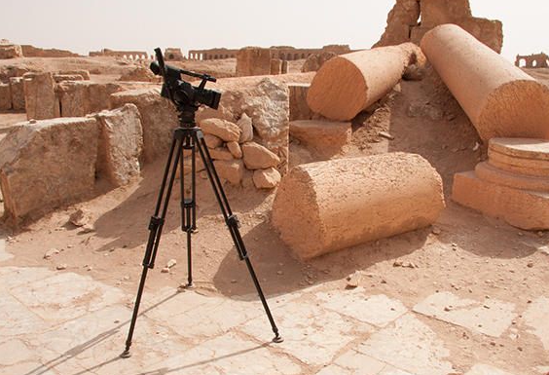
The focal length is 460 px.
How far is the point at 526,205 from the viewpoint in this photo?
15.4 ft

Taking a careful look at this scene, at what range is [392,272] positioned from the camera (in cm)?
393

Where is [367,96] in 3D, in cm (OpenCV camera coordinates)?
(131, -127, 638)

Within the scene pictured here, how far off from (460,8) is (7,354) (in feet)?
41.7

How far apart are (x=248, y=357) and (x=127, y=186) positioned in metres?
3.20

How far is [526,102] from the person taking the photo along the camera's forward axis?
214 inches

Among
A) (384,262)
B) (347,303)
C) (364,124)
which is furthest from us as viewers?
(364,124)

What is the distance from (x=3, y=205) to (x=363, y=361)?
186 inches

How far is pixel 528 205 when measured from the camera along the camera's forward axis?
15.3ft

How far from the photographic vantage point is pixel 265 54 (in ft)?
41.1

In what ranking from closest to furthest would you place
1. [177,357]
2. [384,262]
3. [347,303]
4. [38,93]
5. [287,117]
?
[177,357] < [347,303] < [384,262] < [287,117] < [38,93]

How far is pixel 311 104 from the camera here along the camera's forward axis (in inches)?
265

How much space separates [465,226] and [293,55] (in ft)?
83.4

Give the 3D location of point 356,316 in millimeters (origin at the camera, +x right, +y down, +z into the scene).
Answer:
(588, 917, 3237)

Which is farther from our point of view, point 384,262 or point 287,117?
point 287,117

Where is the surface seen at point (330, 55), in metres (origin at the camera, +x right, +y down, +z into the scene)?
(1.64, -3.88, 13.37)

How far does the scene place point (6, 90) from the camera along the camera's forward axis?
13.6 metres

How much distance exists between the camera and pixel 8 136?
196 inches

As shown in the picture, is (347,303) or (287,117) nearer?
(347,303)

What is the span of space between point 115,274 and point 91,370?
1.36m

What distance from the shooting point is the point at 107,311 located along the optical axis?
131 inches

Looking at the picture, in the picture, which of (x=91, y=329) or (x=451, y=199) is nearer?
(x=91, y=329)

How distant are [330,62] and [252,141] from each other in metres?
2.21
